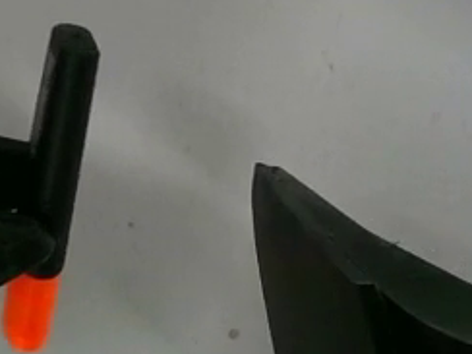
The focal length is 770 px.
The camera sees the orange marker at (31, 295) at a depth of 0.229 m.
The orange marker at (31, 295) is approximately 0.015 m in width.
